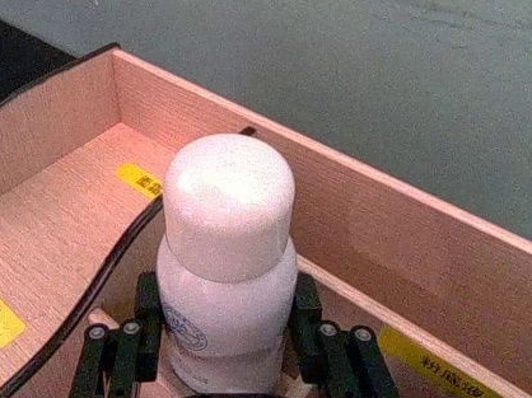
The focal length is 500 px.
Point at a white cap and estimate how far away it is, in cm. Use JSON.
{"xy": [227, 183], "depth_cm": 12.4}
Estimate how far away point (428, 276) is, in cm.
22.0
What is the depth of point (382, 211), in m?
0.220
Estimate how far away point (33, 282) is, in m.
0.236
